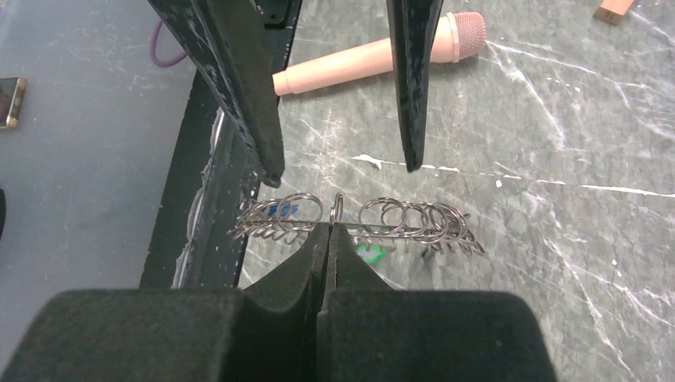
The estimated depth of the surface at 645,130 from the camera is thirty-three centimetres.
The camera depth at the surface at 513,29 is thirty-eight centimetres.
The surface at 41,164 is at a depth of forty-six centimetres.
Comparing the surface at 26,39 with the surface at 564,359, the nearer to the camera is the surface at 564,359.
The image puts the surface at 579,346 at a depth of thirty-one centimetres.
